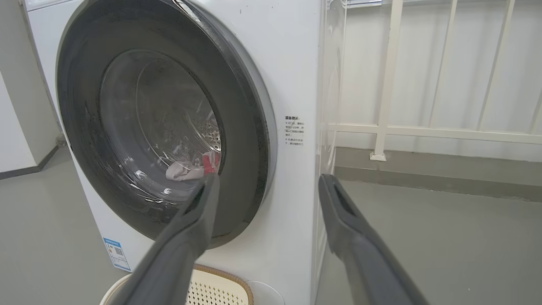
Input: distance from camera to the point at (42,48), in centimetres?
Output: 50.8
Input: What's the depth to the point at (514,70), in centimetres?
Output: 110.4
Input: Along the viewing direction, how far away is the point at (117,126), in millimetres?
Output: 557
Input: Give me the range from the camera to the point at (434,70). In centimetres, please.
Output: 122.4
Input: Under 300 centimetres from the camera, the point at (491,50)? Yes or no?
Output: Yes.
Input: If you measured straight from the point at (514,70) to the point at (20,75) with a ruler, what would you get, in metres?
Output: 2.651
